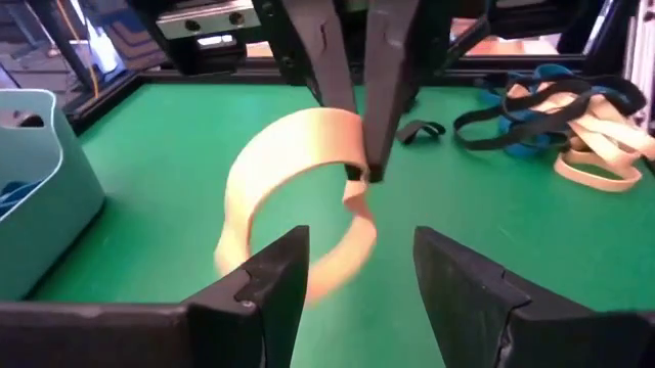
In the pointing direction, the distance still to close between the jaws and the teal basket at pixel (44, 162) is 25.5 centimeters.
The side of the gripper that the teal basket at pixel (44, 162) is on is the left.
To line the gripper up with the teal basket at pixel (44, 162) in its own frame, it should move 32.9 centimeters left and 4.3 centimeters down.
